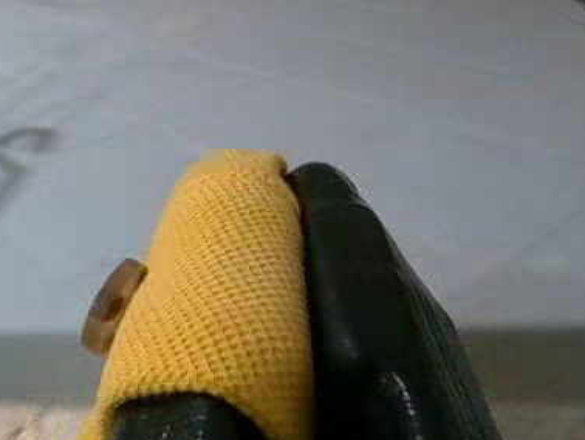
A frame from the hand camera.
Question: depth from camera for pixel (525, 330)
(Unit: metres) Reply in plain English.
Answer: The estimated depth of pixel (525, 330) from the camera is 0.237 metres.

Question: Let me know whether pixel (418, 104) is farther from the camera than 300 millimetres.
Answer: Yes

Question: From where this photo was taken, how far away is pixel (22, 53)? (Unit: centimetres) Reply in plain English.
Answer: Seen from the camera, pixel (22, 53) lies at a depth of 46.8 centimetres.

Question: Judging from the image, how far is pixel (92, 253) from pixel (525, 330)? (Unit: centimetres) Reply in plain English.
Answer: The distance separating pixel (92, 253) and pixel (525, 330) is roughly 17.2 centimetres.

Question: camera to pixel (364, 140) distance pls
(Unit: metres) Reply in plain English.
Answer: The camera is separated from pixel (364, 140) by 0.350 metres.

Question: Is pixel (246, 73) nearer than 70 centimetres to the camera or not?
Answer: Yes

